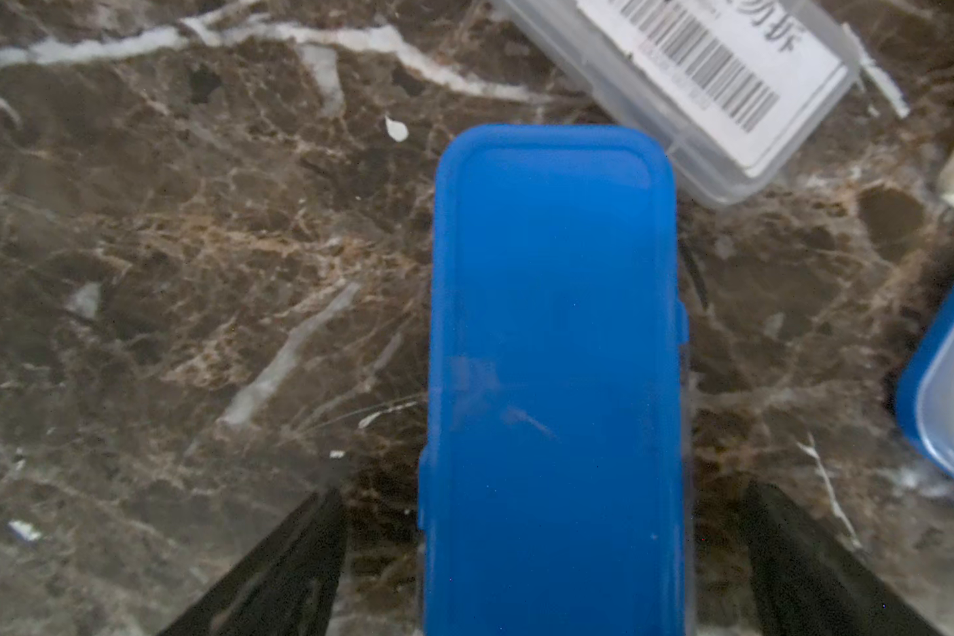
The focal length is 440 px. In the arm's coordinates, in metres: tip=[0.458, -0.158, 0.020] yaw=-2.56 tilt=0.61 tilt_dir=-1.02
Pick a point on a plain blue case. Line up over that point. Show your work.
Plain blue case: at (550, 473)
Spot straight below the gripper: (544, 511)
Offset right in the picture ≈ 0.000 m
Offset up in the picture ≈ 0.012 m
Picture right, in the arm's axes = (cos(yaw), sin(yaw)) = (cos(-2.56), sin(-2.56)) = (-0.836, -0.549)
Picture up, in the arm's axes = (-sin(yaw), cos(yaw)) = (0.549, -0.836)
Move = offset right × picture right + offset up × picture up = 0.000 × (-0.836, -0.549) + 0.012 × (0.549, -0.836) = (0.007, -0.010) m
New position = tip + move = (0.458, -0.158) + (0.007, -0.010) = (0.465, -0.168) m
Distance to move = √(0.007² + (-0.010)²) = 0.012 m
Lined up before the move (within 0.02 m)? 0.012 < 0.02, so yes
